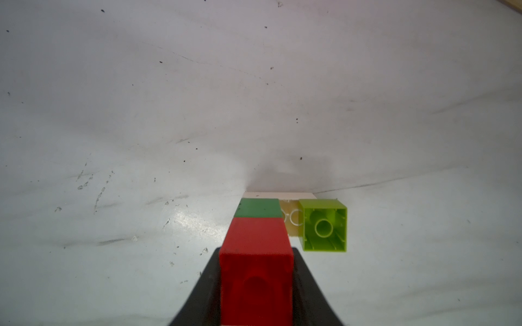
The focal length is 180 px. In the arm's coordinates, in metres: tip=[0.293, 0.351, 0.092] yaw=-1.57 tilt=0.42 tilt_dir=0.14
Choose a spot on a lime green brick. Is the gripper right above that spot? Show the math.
Lime green brick: pixel (323, 214)
Going straight down, the gripper lands at: (256, 260)
Gap right in the image: about 0.048 m
Gap up in the image: about 0.009 m
Image right, in the arm's axes = (cos(yaw), sin(yaw)) = (cos(-1.57), sin(-1.57)) = (0.001, -1.000)
Image up, in the arm's axes = (-sin(yaw), cos(yaw)) = (1.000, 0.001)
Move = gap right * image right + gap up * image up = 0.048 * (0.001, -1.000) + 0.009 * (1.000, 0.001) = (0.009, -0.048) m
Target = tip + move = (0.293, 0.351) + (0.009, -0.048) = (0.302, 0.303) m
Length of the move = sqrt(0.009^2 + (-0.048)^2) = 0.049 m
Lined up (within 0.02 m)? 0.049 >= 0.02, so no
